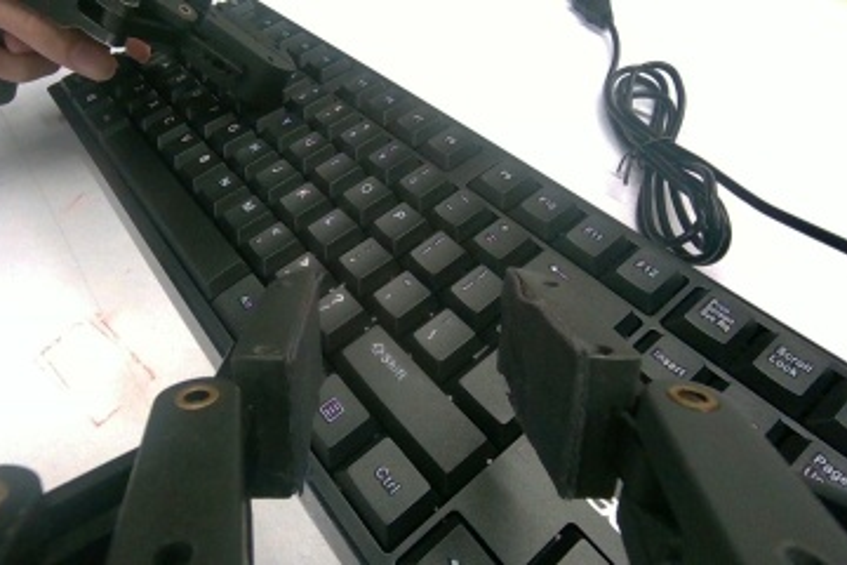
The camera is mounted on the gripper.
Quick one: depth of the Ctrl key at [389, 493]?
Answer:
0.124 m
To grasp the Ctrl key at [389, 493], what opening width is needed?
Answer:
0.017 m
The Ctrl key at [389, 493] from the keyboard at [344, 182], distance?
Answer:
0.112 m
The keyboard — depth?
Answer:
0.192 m
